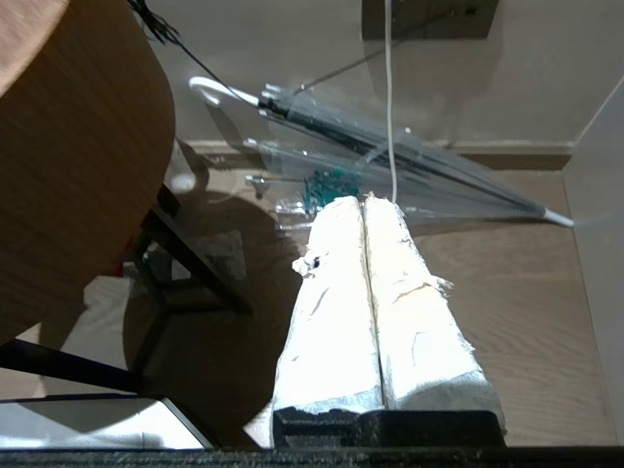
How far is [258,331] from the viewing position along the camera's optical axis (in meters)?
0.758

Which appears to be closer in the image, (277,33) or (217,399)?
(277,33)

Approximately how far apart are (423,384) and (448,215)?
0.751 metres

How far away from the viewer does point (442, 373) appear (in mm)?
71

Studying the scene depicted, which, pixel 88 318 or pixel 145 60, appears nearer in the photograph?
pixel 145 60

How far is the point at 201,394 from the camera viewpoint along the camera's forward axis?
729 millimetres

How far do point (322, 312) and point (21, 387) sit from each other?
35.05 inches

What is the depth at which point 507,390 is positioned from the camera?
2.336 ft

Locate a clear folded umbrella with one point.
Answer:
[387, 156]

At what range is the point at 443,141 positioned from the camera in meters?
0.805

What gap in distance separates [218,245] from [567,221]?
0.674 meters

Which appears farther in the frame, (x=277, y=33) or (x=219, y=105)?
(x=219, y=105)

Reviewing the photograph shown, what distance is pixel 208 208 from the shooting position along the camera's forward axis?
0.878 m

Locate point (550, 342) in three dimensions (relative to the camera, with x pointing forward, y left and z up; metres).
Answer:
(0.723, -0.418, -0.190)

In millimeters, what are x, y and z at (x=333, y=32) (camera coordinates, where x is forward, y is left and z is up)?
(585, -30, 280)

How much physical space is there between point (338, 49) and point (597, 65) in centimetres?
38.0

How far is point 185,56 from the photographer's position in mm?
643

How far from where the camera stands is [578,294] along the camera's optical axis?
0.740 m
